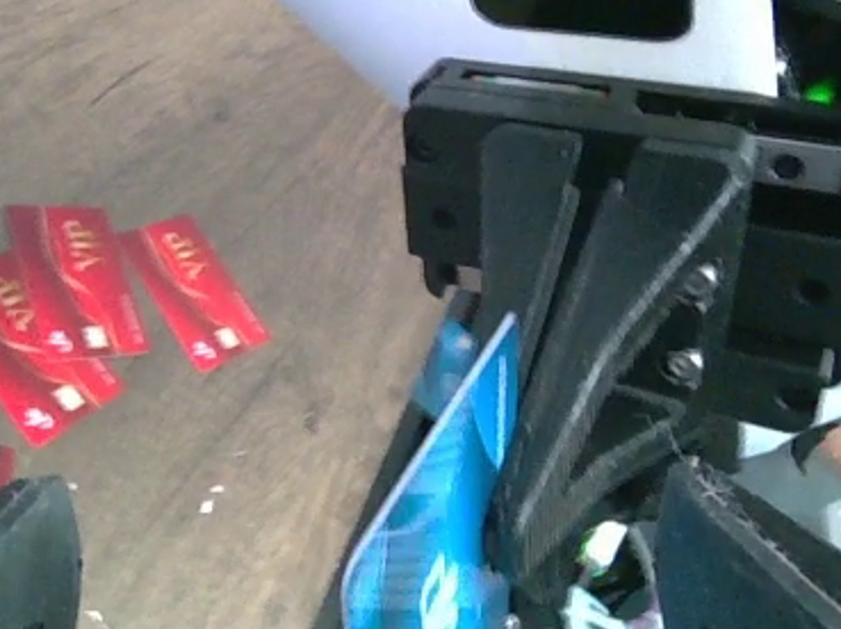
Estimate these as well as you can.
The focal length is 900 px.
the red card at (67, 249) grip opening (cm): 4.9
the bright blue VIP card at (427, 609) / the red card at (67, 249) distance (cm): 36.2
